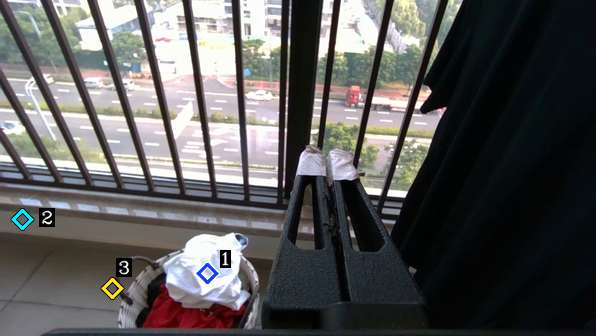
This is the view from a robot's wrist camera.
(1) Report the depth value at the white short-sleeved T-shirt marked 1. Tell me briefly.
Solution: Roughly 0.81 m.
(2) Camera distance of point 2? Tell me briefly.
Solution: It's 1.39 m away.
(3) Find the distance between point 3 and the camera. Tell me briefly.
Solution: Around 1.23 m.
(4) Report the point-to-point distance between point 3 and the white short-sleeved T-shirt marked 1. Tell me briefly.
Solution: They're about 0.71 m apart.
